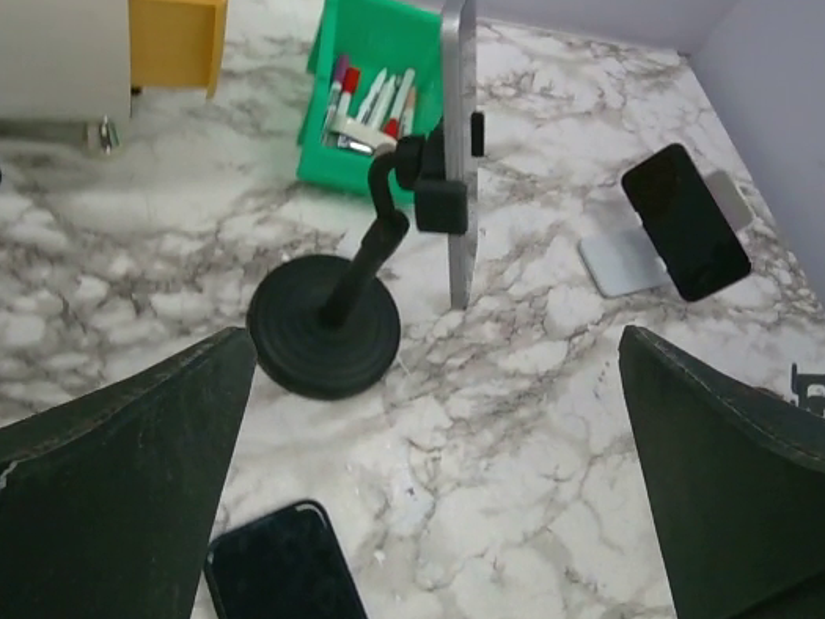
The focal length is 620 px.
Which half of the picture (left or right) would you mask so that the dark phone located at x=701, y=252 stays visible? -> left
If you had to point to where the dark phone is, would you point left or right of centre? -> right
